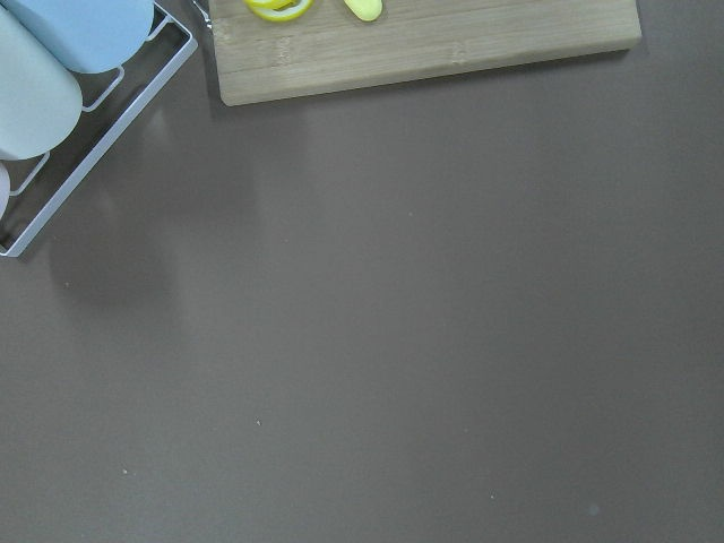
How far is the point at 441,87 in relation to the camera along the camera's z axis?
0.42m

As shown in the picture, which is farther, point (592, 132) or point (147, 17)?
point (592, 132)

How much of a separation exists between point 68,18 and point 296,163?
6.89 inches

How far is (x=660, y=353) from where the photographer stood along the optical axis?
40.6 cm

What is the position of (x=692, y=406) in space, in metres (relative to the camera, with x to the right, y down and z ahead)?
(0.254, 0.102, 0.403)

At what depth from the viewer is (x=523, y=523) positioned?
1.314 ft

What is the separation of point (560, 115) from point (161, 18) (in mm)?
325

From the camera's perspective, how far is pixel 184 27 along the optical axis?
16.09 inches

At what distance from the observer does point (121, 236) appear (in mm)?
415

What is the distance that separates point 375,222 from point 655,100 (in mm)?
242

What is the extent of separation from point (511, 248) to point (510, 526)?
213mm

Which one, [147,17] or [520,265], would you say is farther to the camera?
[520,265]

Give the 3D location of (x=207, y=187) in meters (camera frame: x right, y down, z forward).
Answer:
(-0.122, -0.069, 0.416)

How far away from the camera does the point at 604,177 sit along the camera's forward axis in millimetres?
413

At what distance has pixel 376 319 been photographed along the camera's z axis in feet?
1.34

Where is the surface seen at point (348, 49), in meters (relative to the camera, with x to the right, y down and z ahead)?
(-0.010, -0.173, 0.404)

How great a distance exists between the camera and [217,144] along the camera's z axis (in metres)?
0.42

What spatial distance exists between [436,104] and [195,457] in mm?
334

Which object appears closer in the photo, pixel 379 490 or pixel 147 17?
pixel 147 17

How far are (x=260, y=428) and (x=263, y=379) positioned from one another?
0.04 metres

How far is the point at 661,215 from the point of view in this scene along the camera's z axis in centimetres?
41.0
